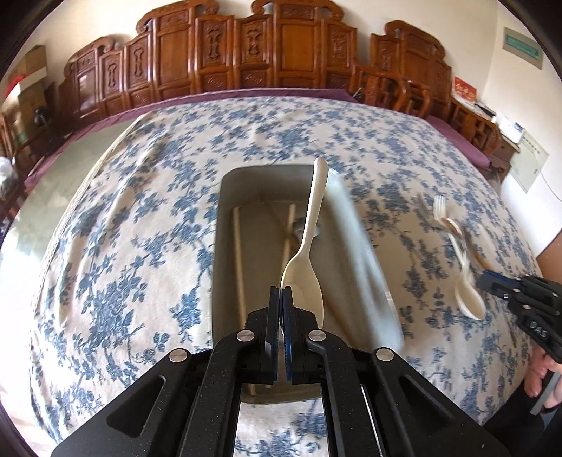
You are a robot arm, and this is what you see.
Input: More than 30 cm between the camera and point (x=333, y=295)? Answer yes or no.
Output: no
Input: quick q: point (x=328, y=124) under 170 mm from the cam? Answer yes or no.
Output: no
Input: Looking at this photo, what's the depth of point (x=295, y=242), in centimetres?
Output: 22.5
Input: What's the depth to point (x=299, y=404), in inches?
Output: 5.3
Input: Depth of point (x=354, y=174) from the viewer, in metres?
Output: 0.312
